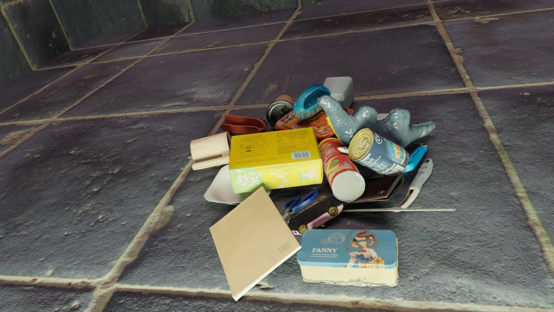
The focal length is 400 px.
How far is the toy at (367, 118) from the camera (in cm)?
95.5
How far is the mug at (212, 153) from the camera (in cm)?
108.0
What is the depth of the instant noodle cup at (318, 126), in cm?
111.3
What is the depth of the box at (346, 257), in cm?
70.1
